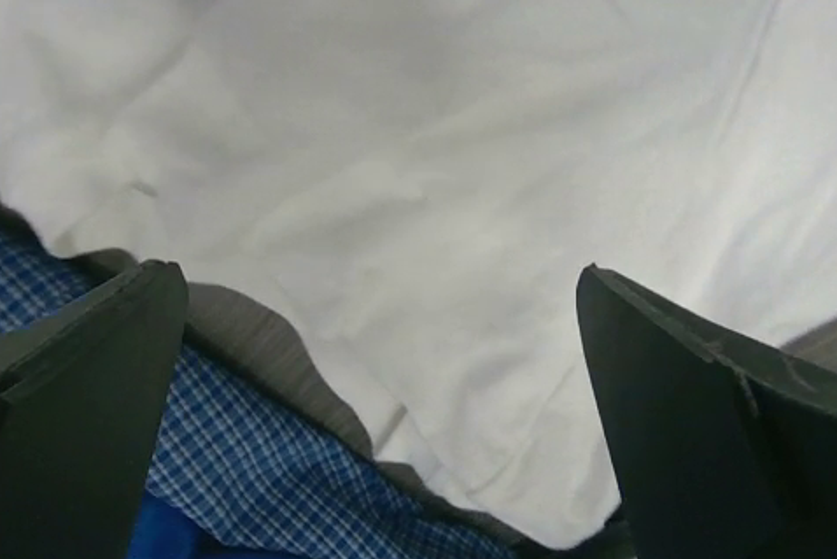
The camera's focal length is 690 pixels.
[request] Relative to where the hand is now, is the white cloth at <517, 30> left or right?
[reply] right
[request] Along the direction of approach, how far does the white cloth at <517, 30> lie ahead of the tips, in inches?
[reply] 2.5 in
